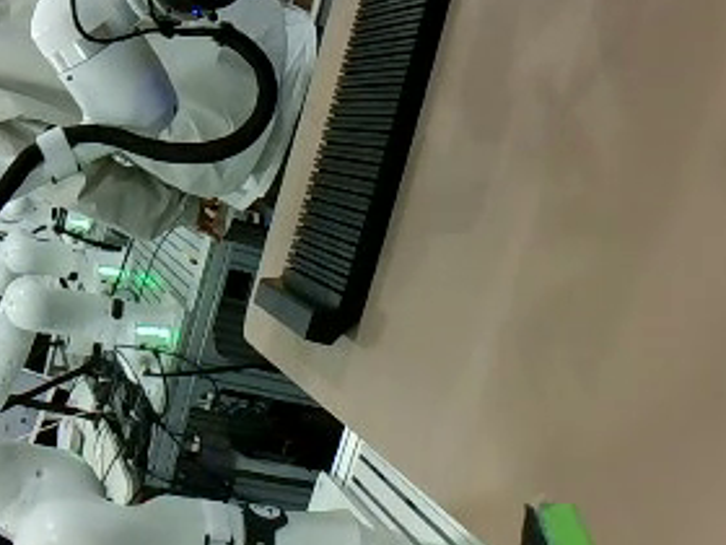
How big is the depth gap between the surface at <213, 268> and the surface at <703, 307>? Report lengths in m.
1.572 metres

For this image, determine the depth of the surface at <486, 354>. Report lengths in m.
0.681 metres

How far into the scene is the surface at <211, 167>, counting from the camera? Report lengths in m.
1.744 metres

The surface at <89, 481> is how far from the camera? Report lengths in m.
0.979 metres

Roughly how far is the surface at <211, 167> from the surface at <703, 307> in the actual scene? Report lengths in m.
1.350 metres

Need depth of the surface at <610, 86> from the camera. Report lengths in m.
0.617 metres

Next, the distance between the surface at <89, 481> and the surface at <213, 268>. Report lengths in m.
1.119 metres

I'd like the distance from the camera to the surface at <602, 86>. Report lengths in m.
0.624 metres

